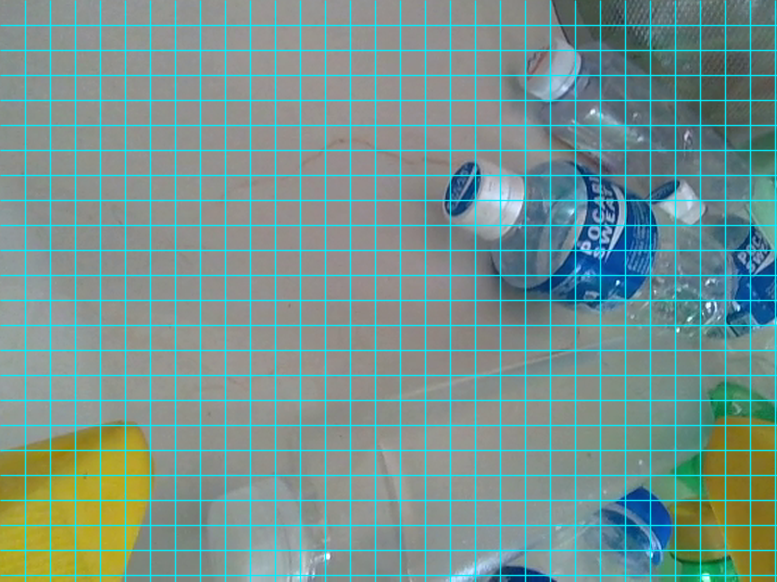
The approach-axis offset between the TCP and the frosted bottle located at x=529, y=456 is 0.059 m.
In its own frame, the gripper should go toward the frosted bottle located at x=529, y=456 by 0.034 m to the right and 0.065 m down.
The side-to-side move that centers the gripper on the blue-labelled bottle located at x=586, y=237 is 0.066 m to the right.
